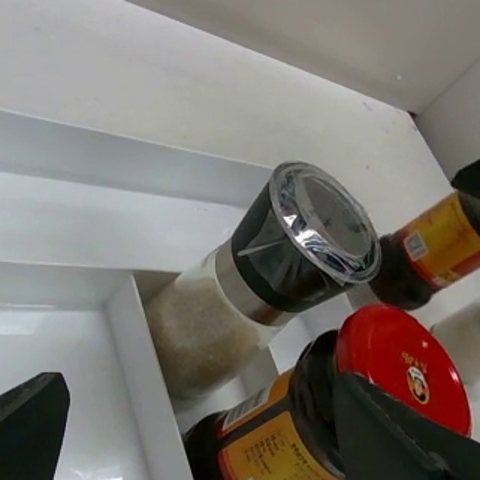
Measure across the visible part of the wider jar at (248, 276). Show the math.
True size ≈ 12.3 cm
Edge pixels: (154, 345), (355, 200)
Size in pixels = sqrt((355 - 154)^2 + (345 - 200)^2) = 248 px
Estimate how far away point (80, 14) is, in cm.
46.8
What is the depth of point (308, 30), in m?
0.65
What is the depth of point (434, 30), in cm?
70.6
